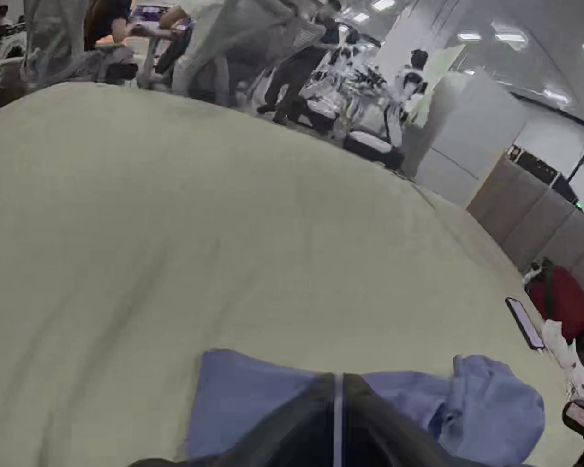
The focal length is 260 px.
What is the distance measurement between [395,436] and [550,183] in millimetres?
4410

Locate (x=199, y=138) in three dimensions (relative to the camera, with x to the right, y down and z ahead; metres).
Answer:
(-0.218, -0.220, 0.571)

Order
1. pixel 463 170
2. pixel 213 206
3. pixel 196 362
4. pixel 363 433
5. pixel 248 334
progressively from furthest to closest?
pixel 463 170
pixel 213 206
pixel 248 334
pixel 196 362
pixel 363 433

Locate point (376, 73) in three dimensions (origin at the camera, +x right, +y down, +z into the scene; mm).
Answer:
(763, -1647, 2260)

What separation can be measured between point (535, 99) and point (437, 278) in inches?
334.82

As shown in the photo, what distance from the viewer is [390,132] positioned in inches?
106.98

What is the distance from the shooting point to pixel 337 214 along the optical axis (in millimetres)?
499

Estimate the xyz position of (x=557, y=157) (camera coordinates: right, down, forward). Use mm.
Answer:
(6204, -2156, 3935)

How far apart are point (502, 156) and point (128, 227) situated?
1.385 metres

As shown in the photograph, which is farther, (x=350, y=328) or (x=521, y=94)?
(x=521, y=94)

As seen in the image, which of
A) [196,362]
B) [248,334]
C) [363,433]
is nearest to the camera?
[363,433]

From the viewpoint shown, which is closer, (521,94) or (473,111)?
(473,111)

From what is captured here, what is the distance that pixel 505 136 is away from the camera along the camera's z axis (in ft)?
7.745

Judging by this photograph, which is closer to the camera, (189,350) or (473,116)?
(189,350)

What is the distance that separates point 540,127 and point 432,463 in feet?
27.529

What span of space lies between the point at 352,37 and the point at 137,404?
3.955 m

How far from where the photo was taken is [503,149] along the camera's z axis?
2453mm

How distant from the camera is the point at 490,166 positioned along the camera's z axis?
261.7 cm

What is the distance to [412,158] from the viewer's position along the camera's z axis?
3067 mm

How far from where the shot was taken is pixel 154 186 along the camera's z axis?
36.3cm

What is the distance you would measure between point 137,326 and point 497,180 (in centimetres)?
133.7

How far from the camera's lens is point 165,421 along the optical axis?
141 mm

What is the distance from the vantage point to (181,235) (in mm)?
304
